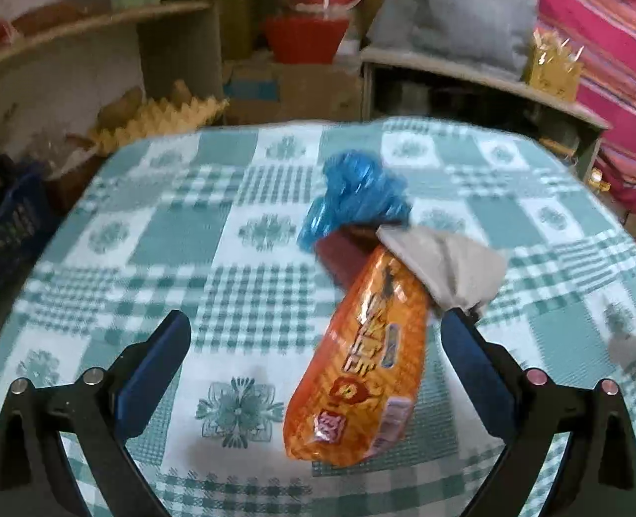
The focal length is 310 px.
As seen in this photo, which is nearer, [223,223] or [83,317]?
[83,317]

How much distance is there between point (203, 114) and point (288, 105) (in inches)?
7.93

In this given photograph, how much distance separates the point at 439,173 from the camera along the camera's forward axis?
0.334 meters

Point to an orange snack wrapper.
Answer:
[359, 358]

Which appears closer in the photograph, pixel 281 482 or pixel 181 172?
pixel 281 482

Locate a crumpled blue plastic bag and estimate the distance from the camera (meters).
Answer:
[354,193], 0.174 meters

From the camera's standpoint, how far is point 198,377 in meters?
0.163

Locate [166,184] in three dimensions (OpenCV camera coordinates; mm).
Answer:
(-168, -79, 304)

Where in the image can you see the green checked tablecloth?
(194,258)

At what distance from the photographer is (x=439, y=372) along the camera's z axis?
0.168 m

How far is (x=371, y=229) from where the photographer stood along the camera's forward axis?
194 millimetres

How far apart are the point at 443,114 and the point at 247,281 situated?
0.911 m

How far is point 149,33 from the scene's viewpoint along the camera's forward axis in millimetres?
553

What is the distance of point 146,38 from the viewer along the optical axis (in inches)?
22.21

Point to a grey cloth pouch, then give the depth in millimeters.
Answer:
[448,263], 190 millimeters

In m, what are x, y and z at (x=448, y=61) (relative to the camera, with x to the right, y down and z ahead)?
(0.372, -0.540, 0.672)

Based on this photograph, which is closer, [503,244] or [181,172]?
[503,244]

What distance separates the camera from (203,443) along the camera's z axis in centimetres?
13.5

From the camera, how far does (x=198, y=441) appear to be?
13.5 cm

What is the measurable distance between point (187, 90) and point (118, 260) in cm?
58.3

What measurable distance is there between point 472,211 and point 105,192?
412mm
